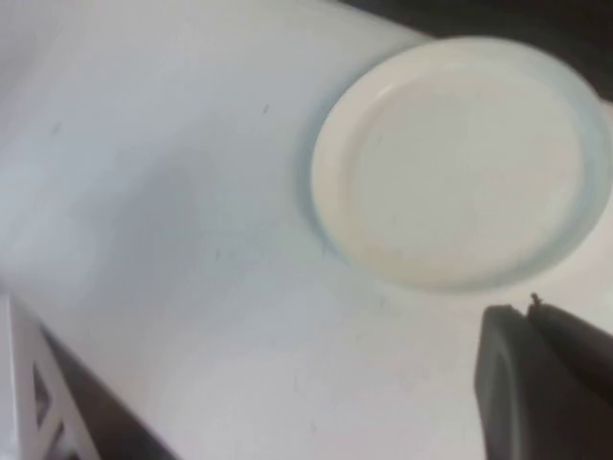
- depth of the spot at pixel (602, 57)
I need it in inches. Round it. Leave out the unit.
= 14
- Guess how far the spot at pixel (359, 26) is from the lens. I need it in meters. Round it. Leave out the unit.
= 0.46
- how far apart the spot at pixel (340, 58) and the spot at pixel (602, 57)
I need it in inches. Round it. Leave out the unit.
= 7
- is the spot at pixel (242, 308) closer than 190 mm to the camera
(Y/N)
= N
